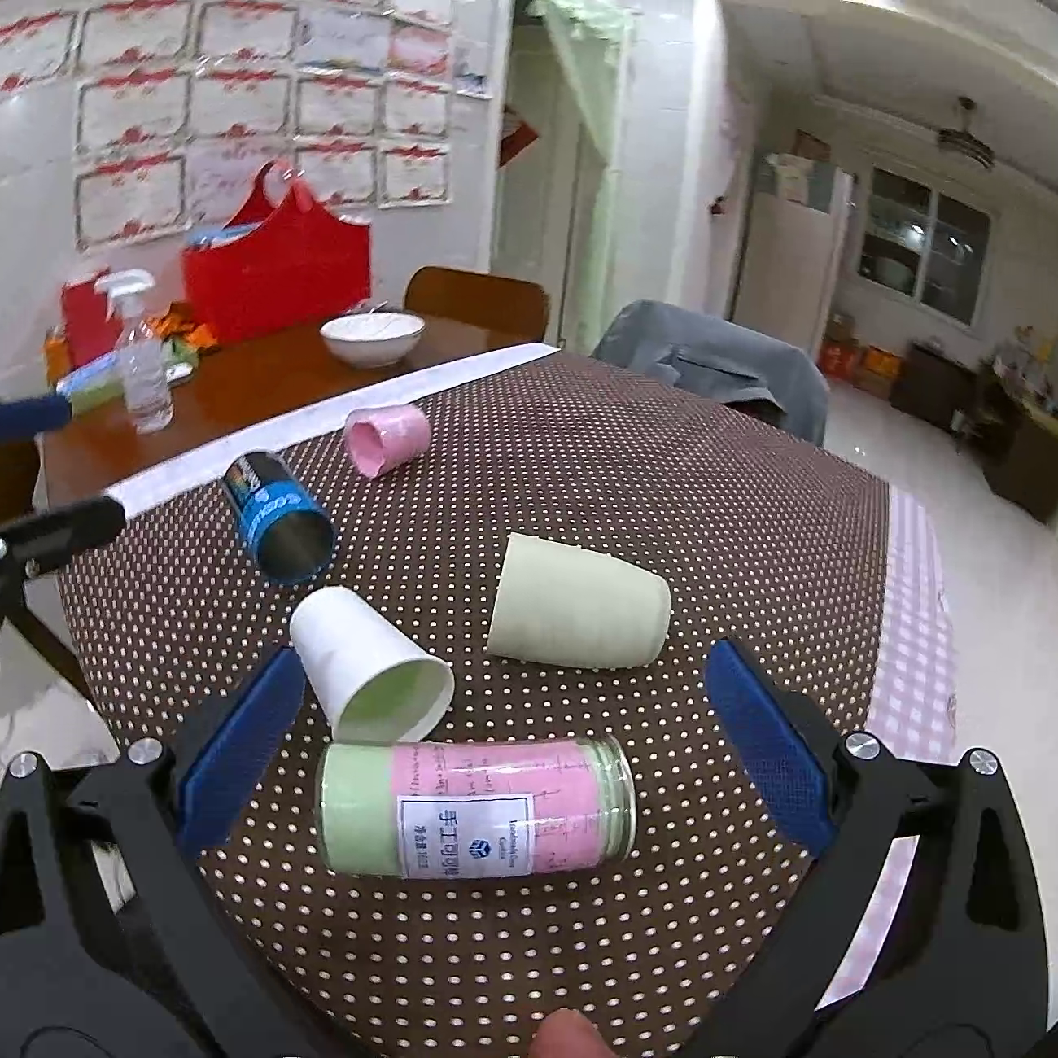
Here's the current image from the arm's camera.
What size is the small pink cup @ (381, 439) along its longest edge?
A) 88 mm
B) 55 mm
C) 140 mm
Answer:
A)
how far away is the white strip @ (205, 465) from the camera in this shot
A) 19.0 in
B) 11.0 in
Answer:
A)
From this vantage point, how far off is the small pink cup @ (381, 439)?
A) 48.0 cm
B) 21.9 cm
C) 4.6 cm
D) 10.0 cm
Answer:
A)
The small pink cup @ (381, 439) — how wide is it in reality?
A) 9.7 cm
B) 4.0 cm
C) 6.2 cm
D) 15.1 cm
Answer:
C)
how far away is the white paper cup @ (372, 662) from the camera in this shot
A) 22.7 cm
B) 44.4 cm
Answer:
A)
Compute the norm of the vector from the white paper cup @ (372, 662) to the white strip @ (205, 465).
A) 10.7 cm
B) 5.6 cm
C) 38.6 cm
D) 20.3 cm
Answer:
C)
